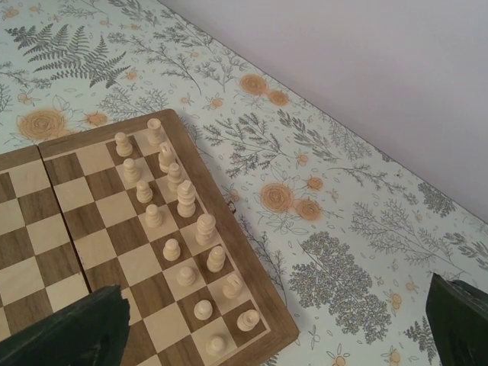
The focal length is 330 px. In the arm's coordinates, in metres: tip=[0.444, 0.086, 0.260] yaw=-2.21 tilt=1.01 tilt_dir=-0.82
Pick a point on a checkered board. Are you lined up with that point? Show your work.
Checkered board: pixel (17, 274)
Spot straight below the gripper: (218, 354)
Error right in the picture ~ -0.173 m
Error up in the picture ~ 0.056 m
Picture right, in the arm's axes = (cos(yaw), sin(yaw)) = (cos(-2.21), sin(-2.21)) = (-0.597, -0.803)
Picture up, in the arm's axes = (-sin(yaw), cos(yaw)) = (0.803, -0.597)
Move = error right * picture right + error up * picture up = -0.173 * (-0.597, -0.803) + 0.056 * (0.803, -0.597) = (0.148, 0.105) m
Goal = tip + move = (0.444, 0.086) + (0.148, 0.105) = (0.592, 0.191) m
Length of the move = sqrt(0.148**2 + 0.105**2) = 0.181 m
Lined up (within 0.02 m)? 0.181 >= 0.02, so no
